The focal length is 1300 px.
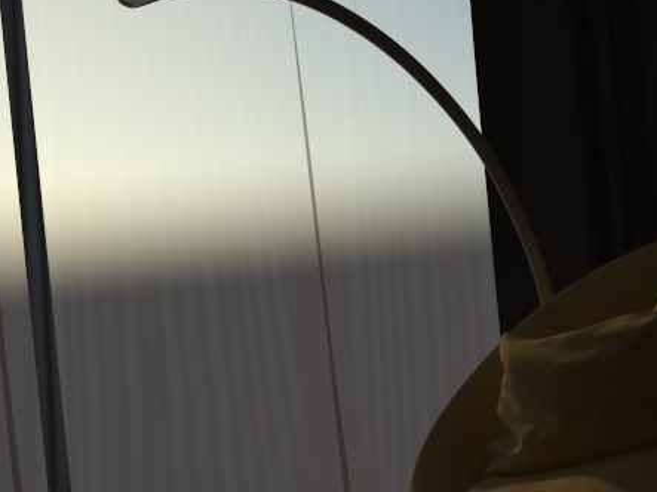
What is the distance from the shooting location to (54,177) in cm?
488

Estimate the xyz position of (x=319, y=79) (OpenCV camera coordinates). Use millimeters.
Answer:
(-30, -624, 4977)

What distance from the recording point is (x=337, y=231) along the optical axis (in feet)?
16.4

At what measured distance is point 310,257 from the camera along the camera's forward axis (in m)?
4.95

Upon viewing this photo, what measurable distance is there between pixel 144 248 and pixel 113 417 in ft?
1.97

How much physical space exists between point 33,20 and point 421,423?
200 cm

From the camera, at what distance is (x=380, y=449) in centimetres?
495

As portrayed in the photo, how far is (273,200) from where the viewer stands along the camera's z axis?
4.97 m

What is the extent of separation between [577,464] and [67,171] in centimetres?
244

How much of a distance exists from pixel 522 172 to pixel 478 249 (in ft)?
1.50

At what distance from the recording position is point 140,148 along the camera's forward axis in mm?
4885

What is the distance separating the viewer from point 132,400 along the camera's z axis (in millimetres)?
4843

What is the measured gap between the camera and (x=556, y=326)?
3.62 m

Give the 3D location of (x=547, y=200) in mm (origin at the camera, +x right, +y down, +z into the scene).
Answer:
(791, -163, 4716)

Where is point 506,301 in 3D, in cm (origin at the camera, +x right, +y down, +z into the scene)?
(63, 20, 465)

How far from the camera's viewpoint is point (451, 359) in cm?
502

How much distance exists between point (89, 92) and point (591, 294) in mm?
2129

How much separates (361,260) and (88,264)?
95cm
